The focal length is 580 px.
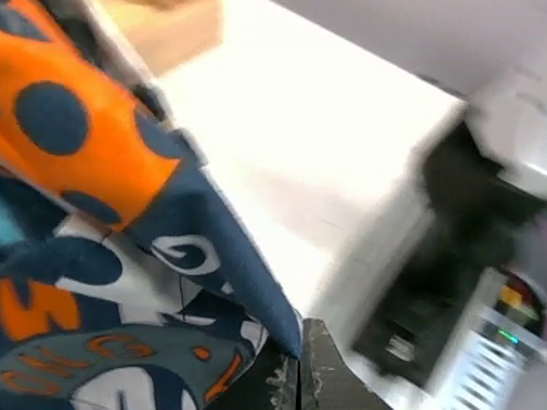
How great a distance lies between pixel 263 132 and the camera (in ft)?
1.84

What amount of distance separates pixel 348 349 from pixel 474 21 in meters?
0.42

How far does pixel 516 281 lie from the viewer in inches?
18.73

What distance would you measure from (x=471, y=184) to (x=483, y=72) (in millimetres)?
374

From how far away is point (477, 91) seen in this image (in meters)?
0.69

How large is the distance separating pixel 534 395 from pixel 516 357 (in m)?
0.03

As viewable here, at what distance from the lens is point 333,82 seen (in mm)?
628

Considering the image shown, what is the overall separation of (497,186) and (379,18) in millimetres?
429

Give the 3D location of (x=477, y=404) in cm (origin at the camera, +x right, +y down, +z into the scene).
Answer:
(14.7, 14.4, 39.6)

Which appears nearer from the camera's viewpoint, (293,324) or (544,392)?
(293,324)

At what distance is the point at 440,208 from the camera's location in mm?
368

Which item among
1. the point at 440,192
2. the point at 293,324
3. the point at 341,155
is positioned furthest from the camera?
the point at 341,155

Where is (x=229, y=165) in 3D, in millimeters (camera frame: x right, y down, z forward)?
(-39, -34, 527)

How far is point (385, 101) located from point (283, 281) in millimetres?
264

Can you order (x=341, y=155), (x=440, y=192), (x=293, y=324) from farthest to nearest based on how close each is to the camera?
1. (x=341, y=155)
2. (x=440, y=192)
3. (x=293, y=324)

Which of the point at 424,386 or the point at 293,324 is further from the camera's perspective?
the point at 424,386

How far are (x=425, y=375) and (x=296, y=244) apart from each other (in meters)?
0.15

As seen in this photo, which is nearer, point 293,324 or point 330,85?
point 293,324

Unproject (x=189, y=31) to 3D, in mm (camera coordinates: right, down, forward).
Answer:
(-83, -169, 592)

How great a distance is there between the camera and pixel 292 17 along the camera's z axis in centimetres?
69.9

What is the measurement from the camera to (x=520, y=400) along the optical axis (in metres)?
0.41

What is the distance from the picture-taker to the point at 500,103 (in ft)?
1.12

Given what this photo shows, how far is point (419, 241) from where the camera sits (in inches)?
17.00
